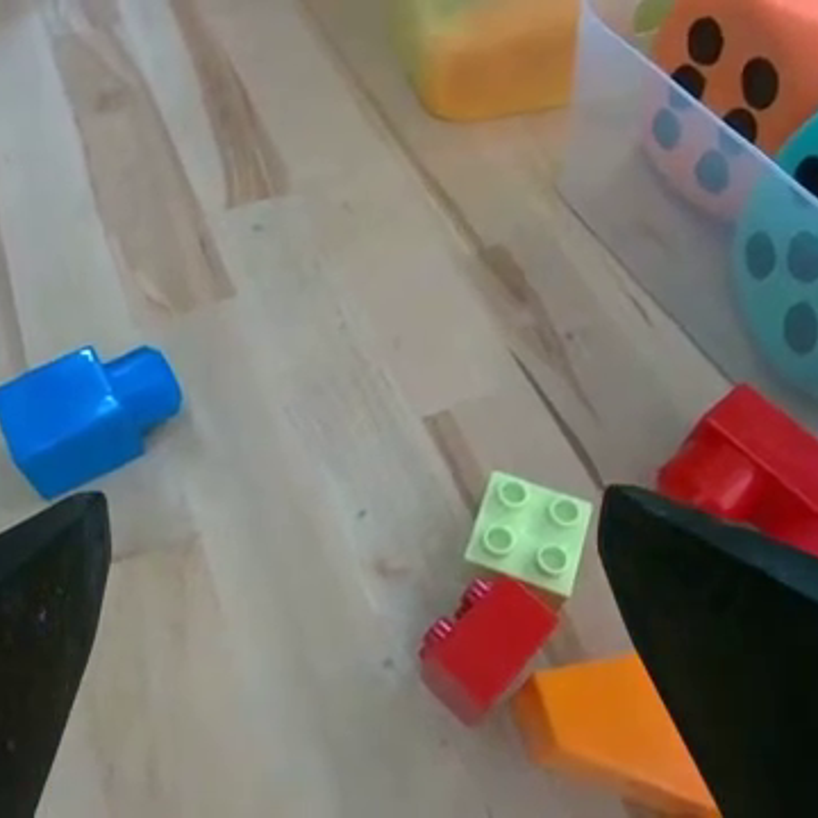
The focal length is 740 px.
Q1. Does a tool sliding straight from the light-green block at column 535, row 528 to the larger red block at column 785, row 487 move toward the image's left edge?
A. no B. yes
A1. A.

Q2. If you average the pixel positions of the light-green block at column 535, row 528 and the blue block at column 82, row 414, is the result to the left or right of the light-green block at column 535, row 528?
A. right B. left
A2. B.

